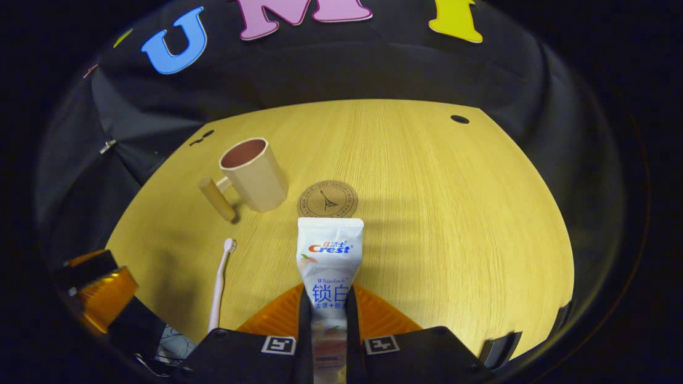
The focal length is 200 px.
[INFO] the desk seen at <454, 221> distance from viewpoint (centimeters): 22.9
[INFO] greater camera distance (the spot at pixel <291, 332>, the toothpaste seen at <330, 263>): toothpaste seen at <330, 263>
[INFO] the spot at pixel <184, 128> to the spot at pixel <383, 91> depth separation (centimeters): 9.5
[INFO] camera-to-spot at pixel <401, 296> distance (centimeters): 17.3
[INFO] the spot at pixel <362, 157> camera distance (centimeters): 34.9
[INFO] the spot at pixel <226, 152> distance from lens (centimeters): 25.1
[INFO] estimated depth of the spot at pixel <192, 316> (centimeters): 16.0
